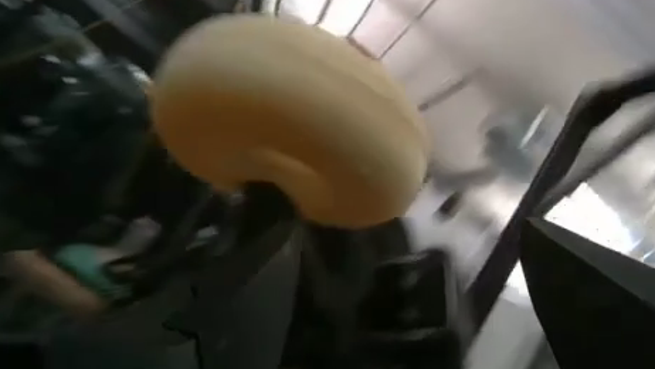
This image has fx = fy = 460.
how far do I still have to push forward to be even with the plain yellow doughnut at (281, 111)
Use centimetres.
~0.8 cm
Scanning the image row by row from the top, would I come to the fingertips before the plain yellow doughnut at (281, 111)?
no
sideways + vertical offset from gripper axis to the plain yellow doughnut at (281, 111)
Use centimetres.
left by 3.2 cm, then up by 2.9 cm
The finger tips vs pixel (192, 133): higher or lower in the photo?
lower
